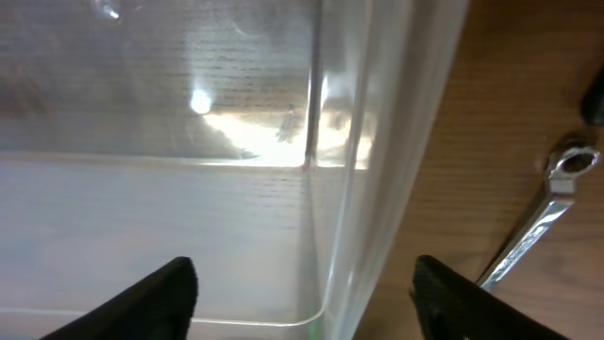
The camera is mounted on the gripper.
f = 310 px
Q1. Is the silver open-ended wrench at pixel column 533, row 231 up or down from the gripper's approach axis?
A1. The gripper should go down.

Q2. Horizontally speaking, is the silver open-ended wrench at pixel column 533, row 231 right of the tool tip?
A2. Yes

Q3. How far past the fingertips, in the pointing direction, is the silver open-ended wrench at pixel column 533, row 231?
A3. Around 0.077 m to go.

